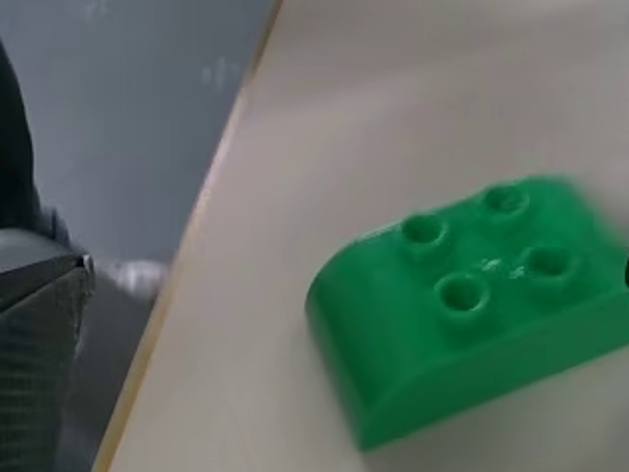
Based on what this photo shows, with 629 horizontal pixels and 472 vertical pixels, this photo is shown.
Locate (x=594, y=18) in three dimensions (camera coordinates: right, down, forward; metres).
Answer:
(0.074, -0.058, 0.205)

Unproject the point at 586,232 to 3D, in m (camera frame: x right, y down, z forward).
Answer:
(0.049, -0.001, 0.140)

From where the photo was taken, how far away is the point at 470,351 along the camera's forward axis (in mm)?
128

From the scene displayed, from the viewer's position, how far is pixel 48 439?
0.282 feet

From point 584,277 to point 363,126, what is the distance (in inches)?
3.08

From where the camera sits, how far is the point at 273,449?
142mm

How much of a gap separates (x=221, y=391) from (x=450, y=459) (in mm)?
45

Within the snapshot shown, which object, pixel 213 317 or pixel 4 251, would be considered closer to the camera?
pixel 213 317

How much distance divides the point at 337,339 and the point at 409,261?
0.019 m

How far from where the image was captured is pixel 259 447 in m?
0.143

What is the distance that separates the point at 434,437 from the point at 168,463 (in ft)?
0.159

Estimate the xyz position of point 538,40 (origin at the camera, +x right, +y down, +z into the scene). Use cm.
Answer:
(5.9, -5.1, 20.3)

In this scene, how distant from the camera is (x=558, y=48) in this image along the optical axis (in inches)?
7.85

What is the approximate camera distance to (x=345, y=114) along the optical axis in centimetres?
19.9

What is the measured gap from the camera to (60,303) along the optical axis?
9.0 centimetres

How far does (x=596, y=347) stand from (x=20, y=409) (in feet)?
0.327

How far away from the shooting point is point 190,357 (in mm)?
159

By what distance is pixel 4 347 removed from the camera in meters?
0.075
